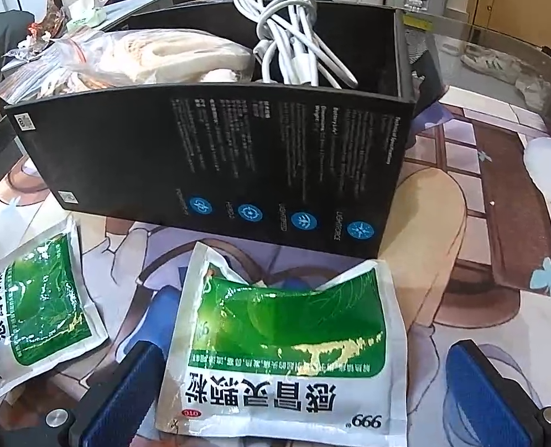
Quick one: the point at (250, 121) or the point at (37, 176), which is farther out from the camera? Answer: the point at (37, 176)
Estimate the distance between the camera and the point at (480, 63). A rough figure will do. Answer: approximately 299 millimeters
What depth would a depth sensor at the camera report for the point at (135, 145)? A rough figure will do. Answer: approximately 119 millimeters
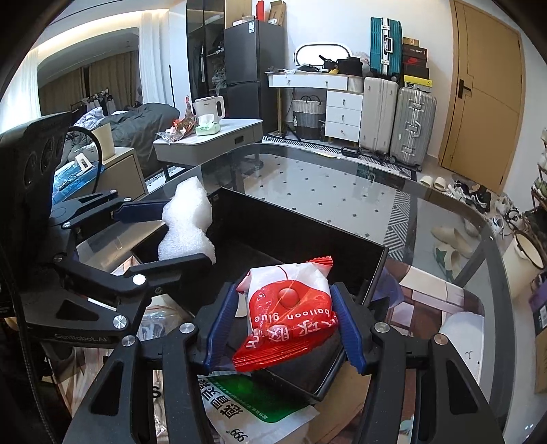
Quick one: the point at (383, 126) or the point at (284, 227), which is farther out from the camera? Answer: the point at (383, 126)
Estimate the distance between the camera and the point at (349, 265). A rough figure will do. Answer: approximately 171 millimeters
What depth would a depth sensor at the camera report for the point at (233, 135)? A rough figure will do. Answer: approximately 1103 millimeters
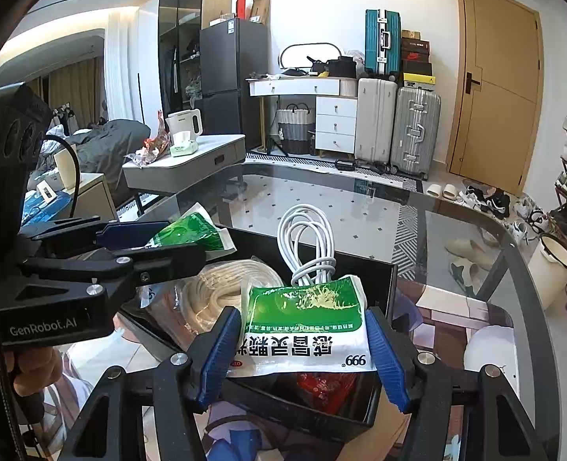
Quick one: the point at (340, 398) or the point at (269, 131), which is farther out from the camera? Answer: the point at (269, 131)
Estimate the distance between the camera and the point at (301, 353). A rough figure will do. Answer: approximately 101 millimeters
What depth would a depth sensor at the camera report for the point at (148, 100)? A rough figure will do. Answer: approximately 2519 millimeters
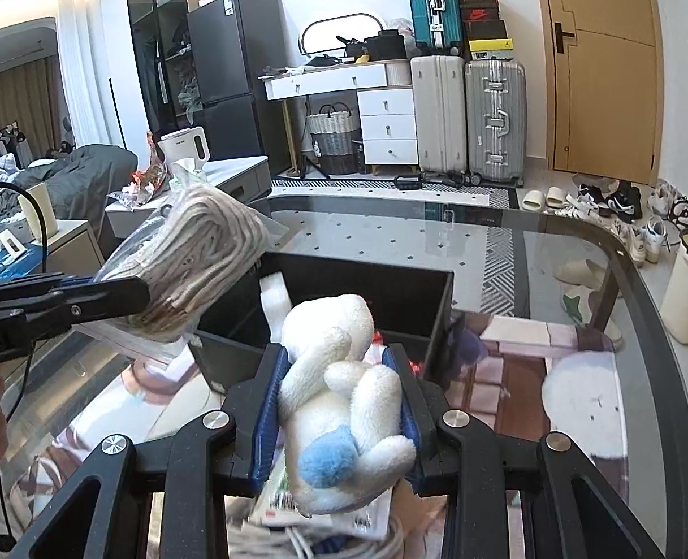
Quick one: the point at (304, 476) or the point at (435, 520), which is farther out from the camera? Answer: the point at (435, 520)
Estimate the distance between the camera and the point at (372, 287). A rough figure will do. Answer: approximately 276 millimeters
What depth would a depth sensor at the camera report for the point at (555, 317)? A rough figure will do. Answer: approximately 303 millimeters
